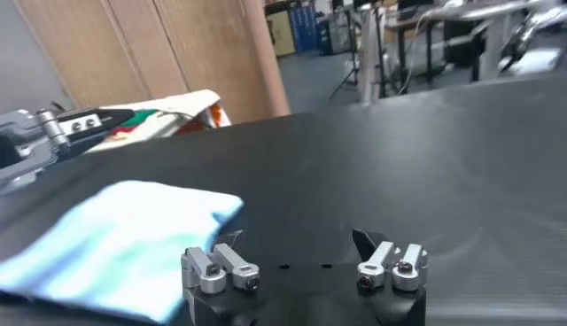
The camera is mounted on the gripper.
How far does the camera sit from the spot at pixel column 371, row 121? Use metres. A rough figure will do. 0.53 metres.
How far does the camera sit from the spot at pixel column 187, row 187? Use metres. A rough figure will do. 0.49 metres.
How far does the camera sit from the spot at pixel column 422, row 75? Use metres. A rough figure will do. 3.31 metres.
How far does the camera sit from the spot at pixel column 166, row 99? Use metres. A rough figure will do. 1.18 metres.
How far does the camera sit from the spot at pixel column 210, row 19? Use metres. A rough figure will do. 1.78 metres.
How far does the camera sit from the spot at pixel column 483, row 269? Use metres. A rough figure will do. 0.23 metres.
